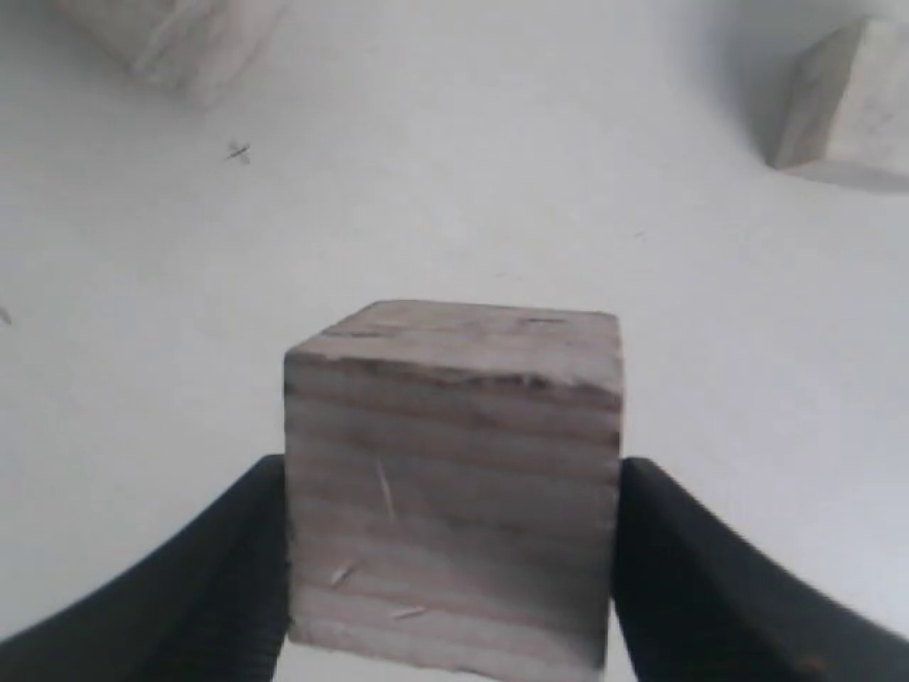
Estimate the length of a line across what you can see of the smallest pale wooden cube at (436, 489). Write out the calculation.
True span ≈ 4.9 cm
Edges: (288, 482), (615, 499)
Span in pixels = √((615 - 288)² + (499 - 482)²) = 327 px
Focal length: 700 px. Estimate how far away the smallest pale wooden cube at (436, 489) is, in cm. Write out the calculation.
Depth = focal length × true span / span in pixels = 700 × 4.9 / 327 = 10.5 cm
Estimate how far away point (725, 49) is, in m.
0.237
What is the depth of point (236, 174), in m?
0.252
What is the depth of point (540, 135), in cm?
24.4
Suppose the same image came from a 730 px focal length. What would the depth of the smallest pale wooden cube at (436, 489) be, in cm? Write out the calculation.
Depth = focal length × true span / span in pixels = 730 × 4.9 / 327 = 10.9 cm
